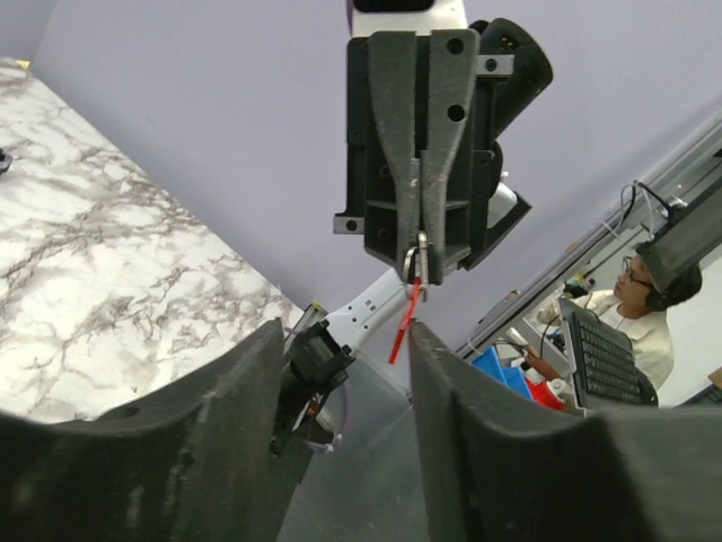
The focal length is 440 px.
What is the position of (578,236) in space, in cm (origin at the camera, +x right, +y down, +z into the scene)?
(39.9, -7.4, 81.9)

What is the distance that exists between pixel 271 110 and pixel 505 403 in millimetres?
852

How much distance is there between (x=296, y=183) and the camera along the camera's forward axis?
2.862 feet

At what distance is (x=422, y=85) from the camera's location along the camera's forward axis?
0.20m

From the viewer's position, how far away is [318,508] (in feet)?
1.89

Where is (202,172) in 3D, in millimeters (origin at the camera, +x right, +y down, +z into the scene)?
(-329, -212, 896)

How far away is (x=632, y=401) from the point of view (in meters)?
0.81

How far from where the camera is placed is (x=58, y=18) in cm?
84.7

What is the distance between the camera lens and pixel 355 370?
0.89m

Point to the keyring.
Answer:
(403,322)

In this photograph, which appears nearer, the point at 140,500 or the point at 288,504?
the point at 140,500

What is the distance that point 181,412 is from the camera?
74 mm

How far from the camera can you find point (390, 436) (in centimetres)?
80.6

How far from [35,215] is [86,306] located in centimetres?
16.7

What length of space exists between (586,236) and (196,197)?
0.77 meters

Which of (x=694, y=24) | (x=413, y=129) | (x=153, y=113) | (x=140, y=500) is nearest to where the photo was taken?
(x=140, y=500)

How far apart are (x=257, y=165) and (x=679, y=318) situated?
3081 millimetres

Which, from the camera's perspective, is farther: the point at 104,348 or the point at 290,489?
the point at 290,489
